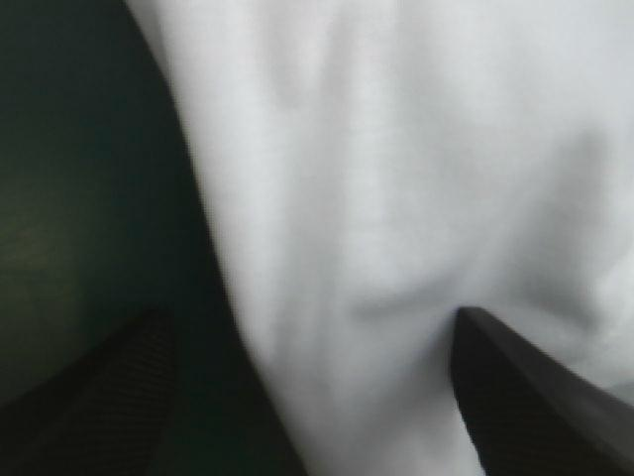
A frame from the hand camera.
Q1. Distance from camera to the point at (285, 445): does it exceed 10in?
A1. No

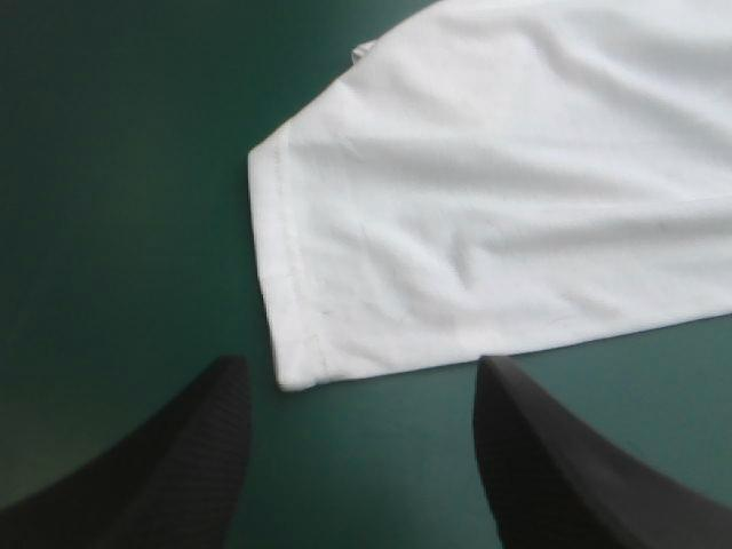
Q2. Distance from camera to the point at (294, 520): does it exceed 11in?
A2. No

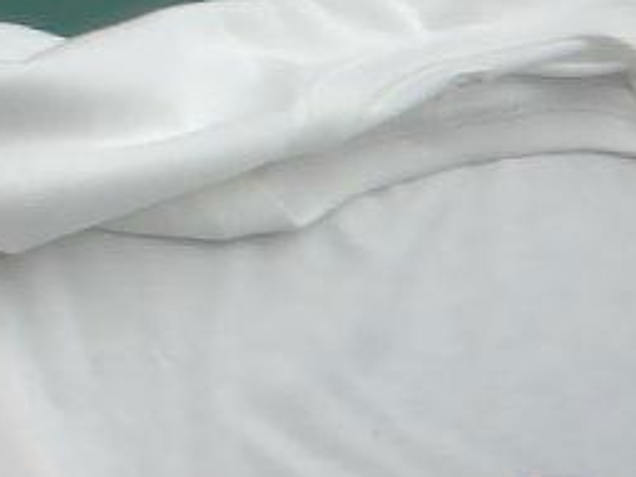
Q3. Distance from camera to the point at (204, 428): does it exceed 9in?
A3. Yes

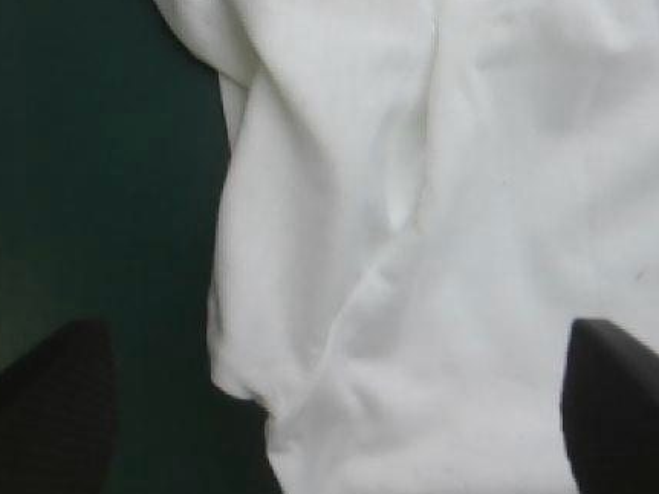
Q4. Distance from camera to the point at (311, 360): does it exceed 6in?
A4. Yes

